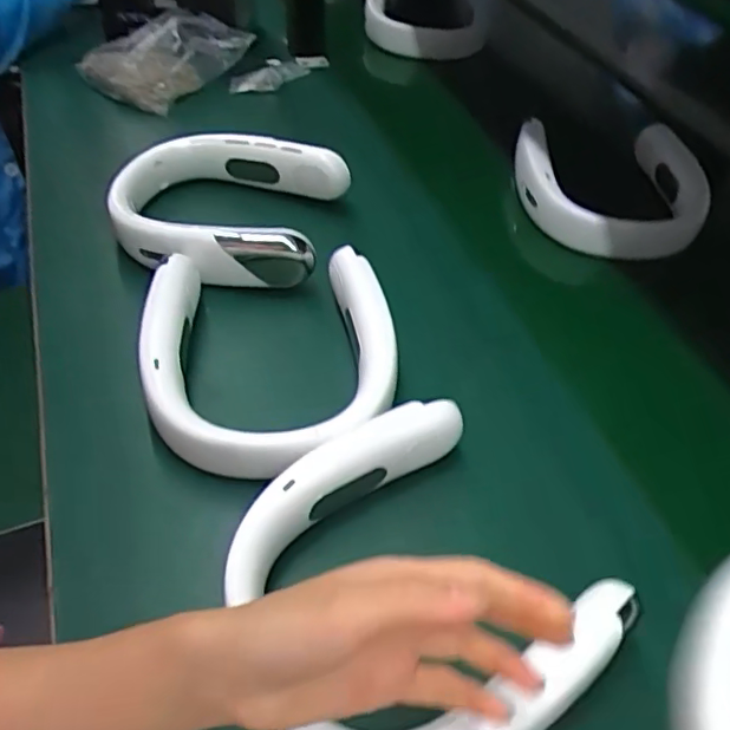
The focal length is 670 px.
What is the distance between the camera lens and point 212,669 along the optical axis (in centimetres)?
27.1

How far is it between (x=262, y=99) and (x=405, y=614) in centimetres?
70.5

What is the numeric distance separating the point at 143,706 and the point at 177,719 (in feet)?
0.056

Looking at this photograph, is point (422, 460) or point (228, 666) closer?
point (228, 666)

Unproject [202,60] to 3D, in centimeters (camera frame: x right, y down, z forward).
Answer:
(-19.4, -36.3, 79.9)

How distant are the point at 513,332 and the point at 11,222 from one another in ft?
2.552

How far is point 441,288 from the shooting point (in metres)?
0.625

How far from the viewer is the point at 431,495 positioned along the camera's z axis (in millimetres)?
468

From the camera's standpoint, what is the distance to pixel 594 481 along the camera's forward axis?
497mm

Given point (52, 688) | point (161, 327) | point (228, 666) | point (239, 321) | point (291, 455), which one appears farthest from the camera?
point (239, 321)

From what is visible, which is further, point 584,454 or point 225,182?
point 225,182

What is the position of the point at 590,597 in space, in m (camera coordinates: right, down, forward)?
(0.123, 0.127, 0.366)

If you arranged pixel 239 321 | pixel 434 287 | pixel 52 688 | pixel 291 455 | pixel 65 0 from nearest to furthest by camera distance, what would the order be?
1. pixel 52 688
2. pixel 291 455
3. pixel 239 321
4. pixel 434 287
5. pixel 65 0

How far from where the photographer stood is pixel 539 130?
726 millimetres

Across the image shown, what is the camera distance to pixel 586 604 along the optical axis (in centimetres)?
36.0

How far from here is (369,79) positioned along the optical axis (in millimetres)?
935

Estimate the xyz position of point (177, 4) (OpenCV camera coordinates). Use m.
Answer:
(-0.231, -0.444, 0.825)

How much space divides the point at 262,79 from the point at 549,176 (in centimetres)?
38.0

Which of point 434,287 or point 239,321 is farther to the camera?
point 434,287

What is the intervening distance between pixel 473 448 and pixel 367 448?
116mm

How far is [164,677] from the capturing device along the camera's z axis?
0.281m

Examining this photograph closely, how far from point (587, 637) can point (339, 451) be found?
173mm

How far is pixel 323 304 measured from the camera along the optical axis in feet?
1.895
